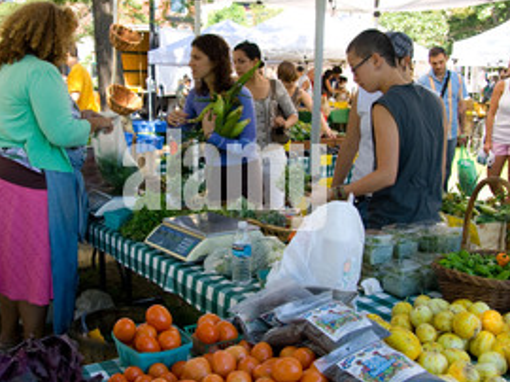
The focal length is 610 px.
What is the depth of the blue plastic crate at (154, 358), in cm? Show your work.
Endpoints: (117, 354), (192, 347)
True size ≈ 23.0 cm
Apparent size = √((192 - 117)² + (354 - 347)²) = 75 px
Distance = focal length × true size / apparent size = 610 × 23.0 / 75 = 187.1 cm
